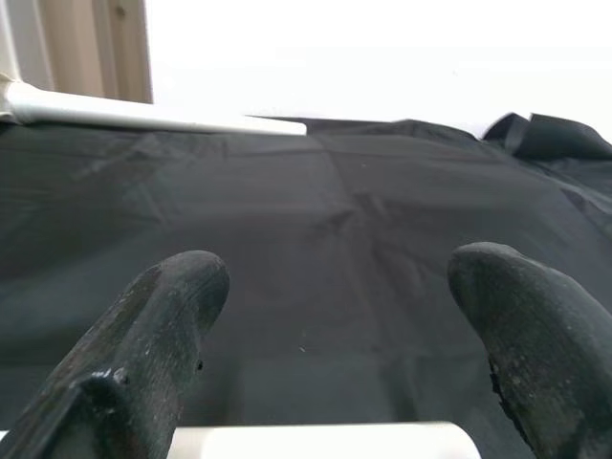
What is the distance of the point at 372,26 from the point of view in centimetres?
65.6

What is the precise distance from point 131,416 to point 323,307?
0.168m

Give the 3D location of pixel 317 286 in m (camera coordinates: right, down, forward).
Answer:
(0.007, 0.038, 0.238)

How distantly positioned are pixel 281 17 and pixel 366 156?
0.335 m

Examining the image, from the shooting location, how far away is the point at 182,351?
0.245ft

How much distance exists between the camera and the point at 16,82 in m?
0.474

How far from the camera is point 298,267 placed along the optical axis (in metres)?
0.252

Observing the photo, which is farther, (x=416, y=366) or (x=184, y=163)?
(x=184, y=163)

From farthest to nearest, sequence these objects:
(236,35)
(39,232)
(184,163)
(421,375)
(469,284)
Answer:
(236,35), (184,163), (39,232), (421,375), (469,284)

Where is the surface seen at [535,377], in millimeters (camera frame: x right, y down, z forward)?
(42, 28, 70)

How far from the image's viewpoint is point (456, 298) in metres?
0.104

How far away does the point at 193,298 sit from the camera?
8.1cm

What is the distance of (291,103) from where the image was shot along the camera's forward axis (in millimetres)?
681

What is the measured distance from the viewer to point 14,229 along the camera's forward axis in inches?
10.26

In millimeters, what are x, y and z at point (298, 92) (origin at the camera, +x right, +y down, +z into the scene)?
(-13, -230, 676)

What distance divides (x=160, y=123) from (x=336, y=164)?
0.263 m

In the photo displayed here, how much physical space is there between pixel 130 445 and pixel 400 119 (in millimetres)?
713

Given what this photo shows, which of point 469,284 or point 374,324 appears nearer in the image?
point 469,284

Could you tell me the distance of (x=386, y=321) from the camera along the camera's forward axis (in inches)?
8.63

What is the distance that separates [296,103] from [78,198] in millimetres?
446

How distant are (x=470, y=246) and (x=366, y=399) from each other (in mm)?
107

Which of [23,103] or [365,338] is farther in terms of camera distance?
[23,103]

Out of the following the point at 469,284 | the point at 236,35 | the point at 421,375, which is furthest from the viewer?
the point at 236,35
